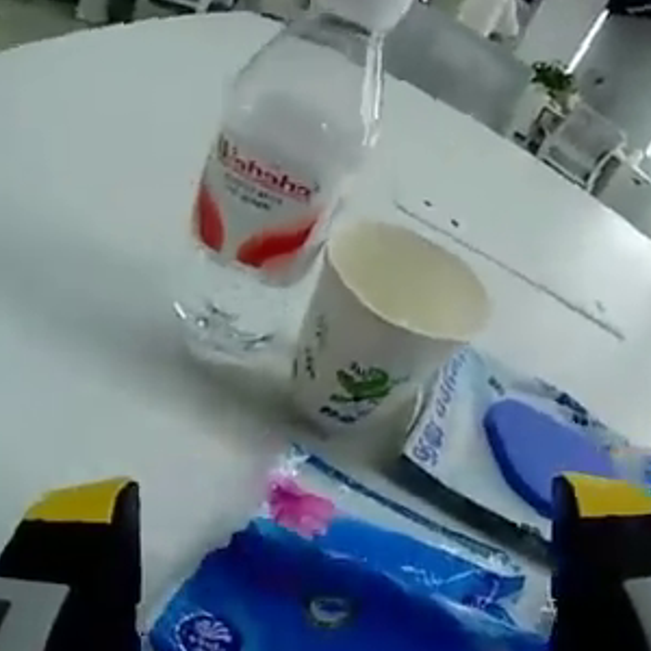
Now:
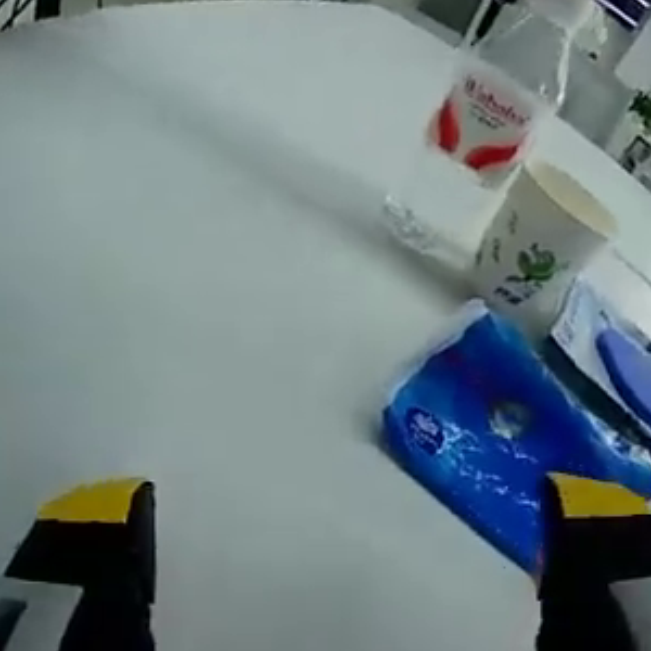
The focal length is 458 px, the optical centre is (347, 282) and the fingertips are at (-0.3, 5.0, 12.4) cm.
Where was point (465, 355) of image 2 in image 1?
[260, 538]
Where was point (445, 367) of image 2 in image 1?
[229, 562]
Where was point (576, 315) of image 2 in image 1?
[449, 402]
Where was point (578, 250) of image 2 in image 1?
[417, 359]
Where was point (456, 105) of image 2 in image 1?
[213, 182]
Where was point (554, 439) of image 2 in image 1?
[390, 616]
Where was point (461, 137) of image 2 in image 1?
[225, 229]
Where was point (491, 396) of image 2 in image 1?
[297, 586]
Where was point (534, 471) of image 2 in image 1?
out of view
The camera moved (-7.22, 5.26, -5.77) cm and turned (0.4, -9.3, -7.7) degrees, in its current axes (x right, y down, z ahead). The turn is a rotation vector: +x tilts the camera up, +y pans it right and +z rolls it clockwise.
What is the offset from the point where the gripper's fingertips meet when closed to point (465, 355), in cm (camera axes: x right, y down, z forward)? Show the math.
In image 1: (260, 538)
Lens distortion: too large to triangulate
Estimated depth ≈ 18.7 cm
Right of the camera ≈ 5.0 cm
Down from the camera ≈ 3.1 cm
Offset = (right, down, depth) - fingertips = (5.0, 3.1, 18.7) - (-0.3, 5.0, 12.4) = (5.3, -1.9, 6.3) cm
Between the fingers? no
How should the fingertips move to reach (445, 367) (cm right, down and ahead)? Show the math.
In image 1: (229, 562)
Lens distortion: too large to triangulate
Estimated depth ≈ 19.0 cm
Right of the camera ≈ 4.2 cm
Down from the camera ≈ 3.7 cm
Offset = (right, down, depth) - fingertips = (4.2, 3.7, 19.0) - (-0.3, 5.0, 12.4) = (4.5, -1.3, 6.6) cm
Between the fingers? no
